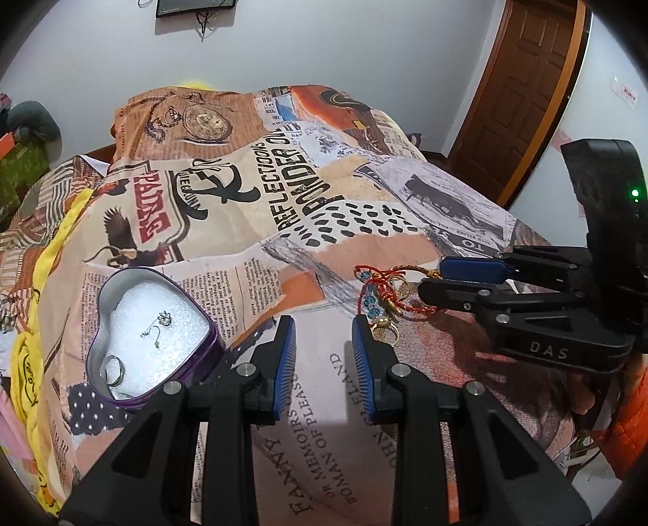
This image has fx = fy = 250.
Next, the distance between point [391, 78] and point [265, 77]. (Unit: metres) approx. 0.839 metres
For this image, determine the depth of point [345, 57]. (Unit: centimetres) approx. 110.8 centimetres
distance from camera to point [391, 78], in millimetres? approx. 1299 millimetres
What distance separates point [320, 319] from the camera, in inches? approx. 5.9 inches
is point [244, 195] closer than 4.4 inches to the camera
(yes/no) no
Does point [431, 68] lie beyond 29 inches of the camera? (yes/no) yes
